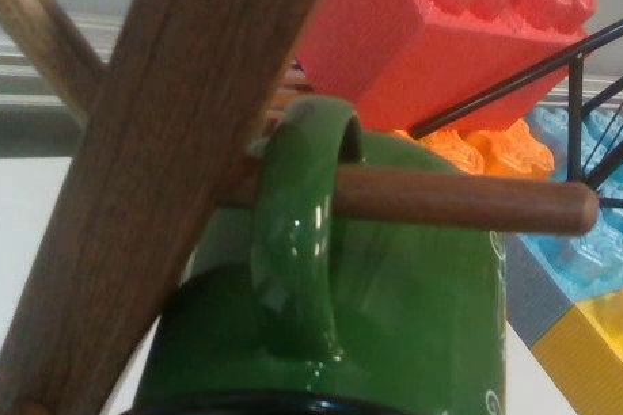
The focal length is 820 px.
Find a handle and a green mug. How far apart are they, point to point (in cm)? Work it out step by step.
Handle: pixel (316, 136), depth ≈ 14.0 cm
Green mug: pixel (326, 364), depth ≈ 14.4 cm
Gap across the image ≈ 3.9 cm
Depth gap = 14.4 − 14.0 = 0.4 cm
Total distance = √(gap across the image² + depth gap²) = √(3.9² + 0.4²) = 3.9 cm
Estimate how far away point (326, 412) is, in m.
0.14
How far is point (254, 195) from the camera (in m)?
0.14
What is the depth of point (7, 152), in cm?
62.9
